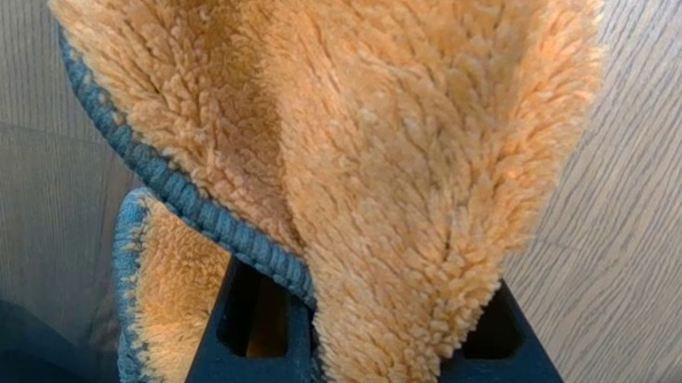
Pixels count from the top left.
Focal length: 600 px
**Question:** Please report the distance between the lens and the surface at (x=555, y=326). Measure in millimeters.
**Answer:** Estimated at 517 millimeters.

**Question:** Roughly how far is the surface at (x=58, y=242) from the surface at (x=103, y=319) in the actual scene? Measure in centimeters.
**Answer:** Looks like 8.2 centimeters.

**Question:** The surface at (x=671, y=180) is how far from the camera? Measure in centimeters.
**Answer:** It's roughly 46.2 centimeters from the lens.

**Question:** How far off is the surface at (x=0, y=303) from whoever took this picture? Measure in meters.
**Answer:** Somewhere near 0.504 meters.

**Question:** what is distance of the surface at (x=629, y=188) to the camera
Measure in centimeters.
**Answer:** 46.4 centimeters, roughly.

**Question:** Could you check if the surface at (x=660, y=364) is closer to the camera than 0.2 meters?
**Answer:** no

